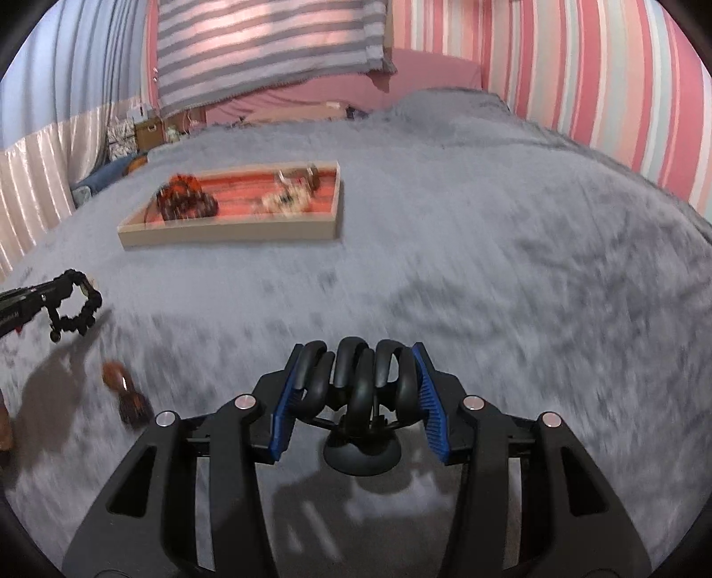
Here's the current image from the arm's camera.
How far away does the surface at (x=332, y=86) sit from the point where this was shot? 1484 mm.
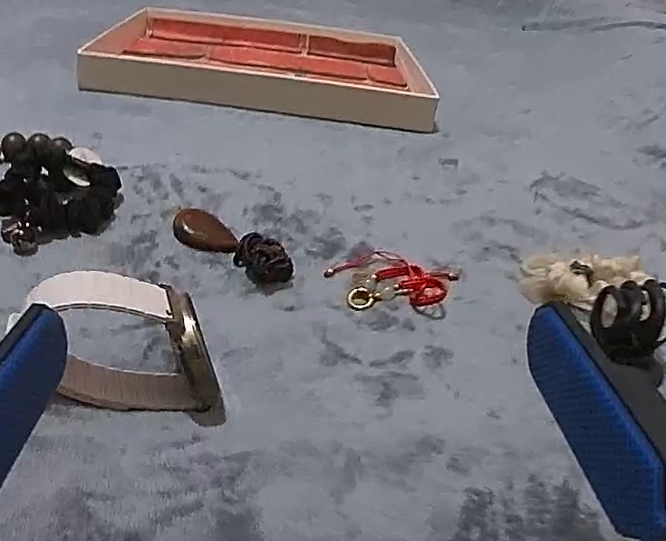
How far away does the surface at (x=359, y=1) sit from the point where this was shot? 1041 mm.
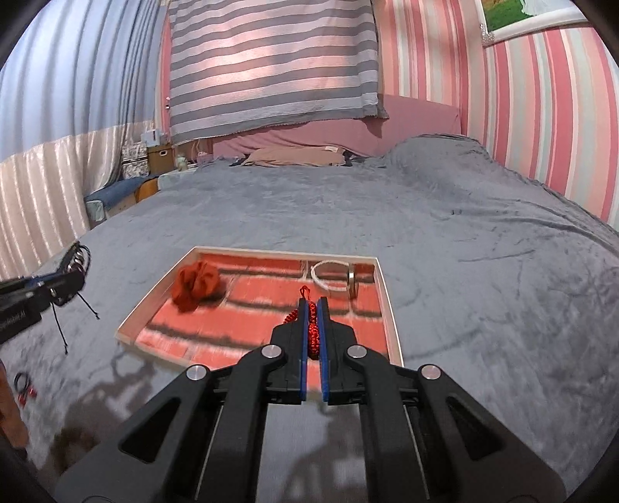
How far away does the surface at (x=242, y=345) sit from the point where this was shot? 260 mm.
